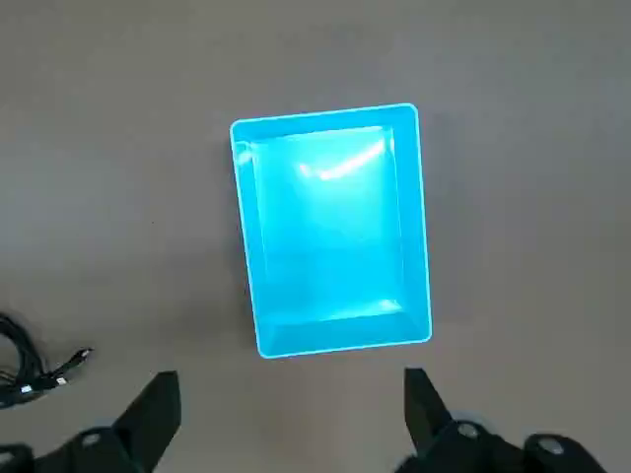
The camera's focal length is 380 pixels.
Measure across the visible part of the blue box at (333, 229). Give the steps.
True size: about 32.2 cm
Edges: (322, 112), (346, 350)
Apparent size = sqrt((346 - 322)^2 + (350 - 112)^2) = 239 px
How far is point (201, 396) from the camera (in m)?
0.636
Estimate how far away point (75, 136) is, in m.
0.579
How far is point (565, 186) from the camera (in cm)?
60.1
